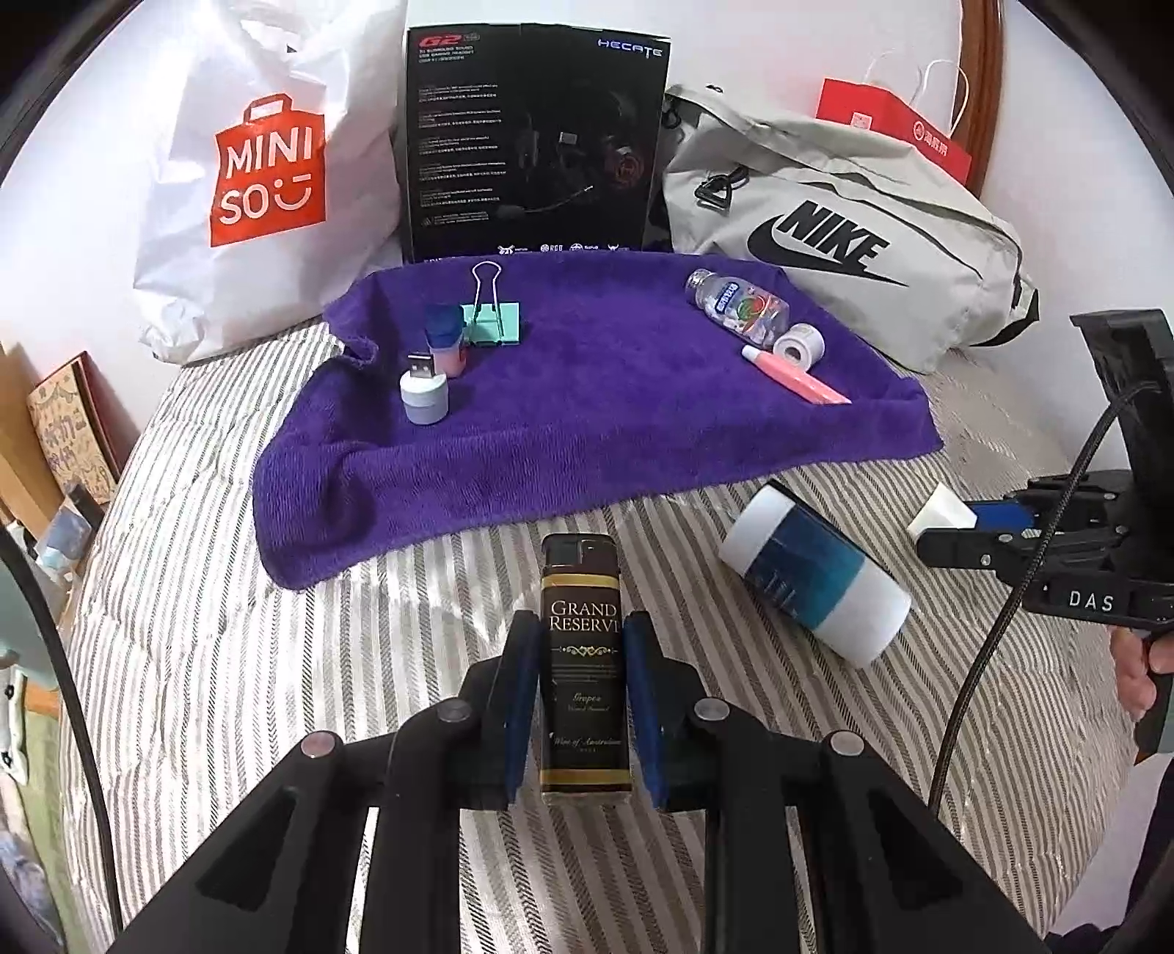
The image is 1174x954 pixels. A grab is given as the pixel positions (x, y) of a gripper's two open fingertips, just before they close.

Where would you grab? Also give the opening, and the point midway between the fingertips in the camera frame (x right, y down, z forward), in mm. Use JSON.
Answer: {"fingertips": [[697, 553], [871, 677]], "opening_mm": 87, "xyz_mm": [78, 40, 153]}

